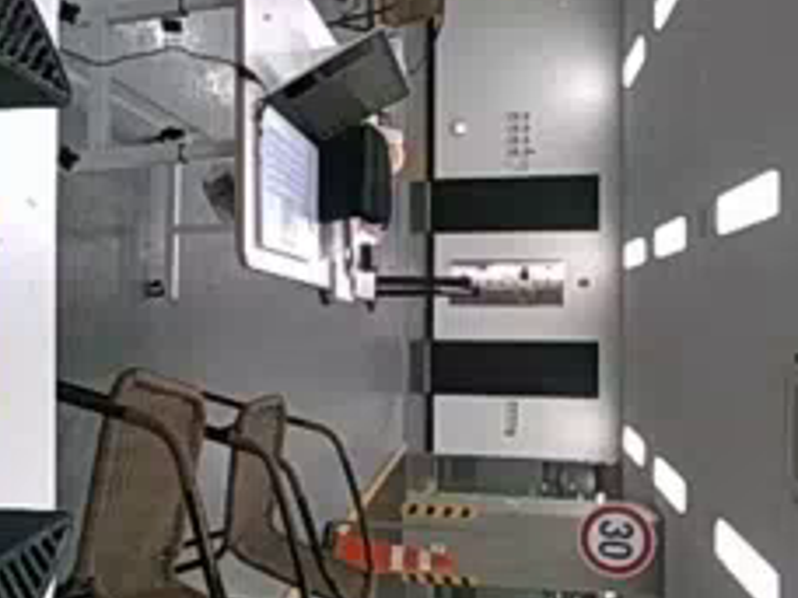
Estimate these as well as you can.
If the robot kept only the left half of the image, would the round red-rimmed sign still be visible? no
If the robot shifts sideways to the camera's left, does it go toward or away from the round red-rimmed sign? away from
